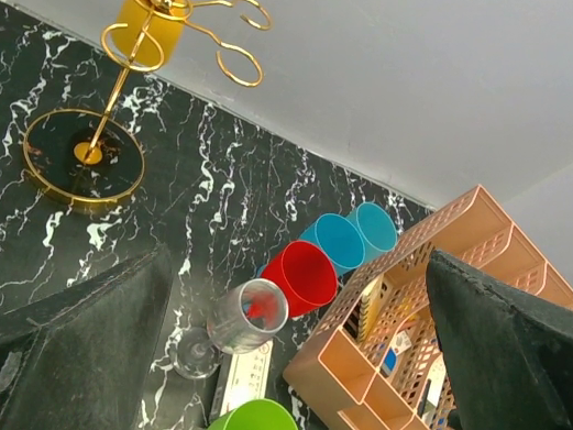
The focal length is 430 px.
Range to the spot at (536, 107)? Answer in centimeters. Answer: 87cm
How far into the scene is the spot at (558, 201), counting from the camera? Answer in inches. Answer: 39in
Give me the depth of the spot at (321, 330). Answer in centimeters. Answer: 66cm
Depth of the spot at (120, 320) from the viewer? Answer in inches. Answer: 4in
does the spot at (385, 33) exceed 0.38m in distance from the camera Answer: Yes
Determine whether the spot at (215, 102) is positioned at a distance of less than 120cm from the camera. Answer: Yes
